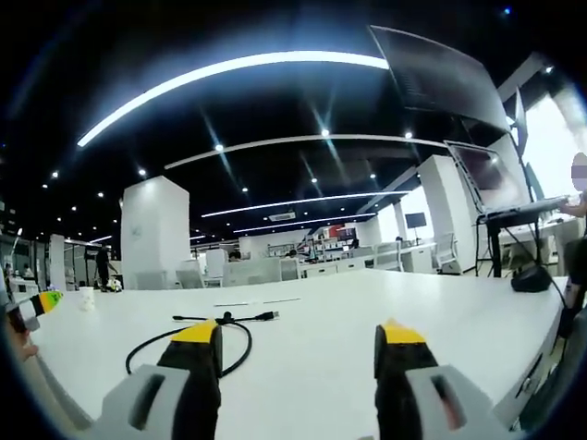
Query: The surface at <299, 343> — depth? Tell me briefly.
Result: The camera sees the surface at <299, 343> at a depth of 0.24 meters.
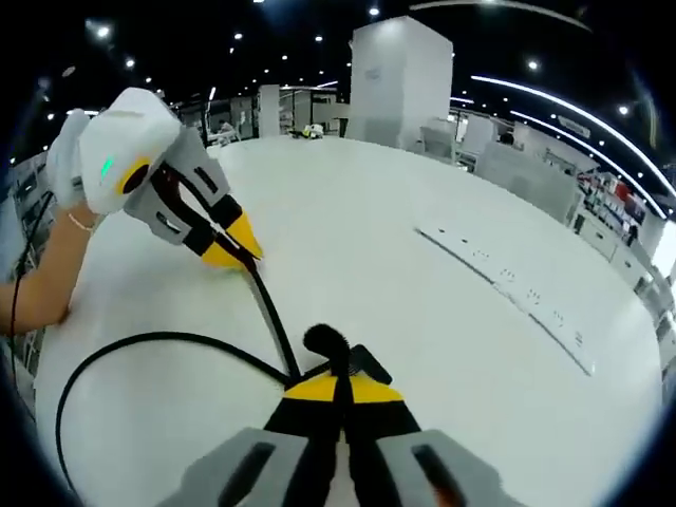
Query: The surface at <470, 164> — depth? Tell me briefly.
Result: The camera sees the surface at <470, 164> at a depth of 1.75 meters.
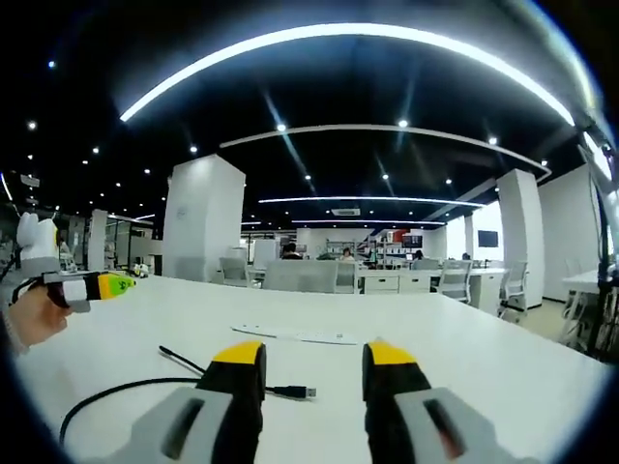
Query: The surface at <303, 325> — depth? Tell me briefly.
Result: The camera sees the surface at <303, 325> at a depth of 0.49 meters.
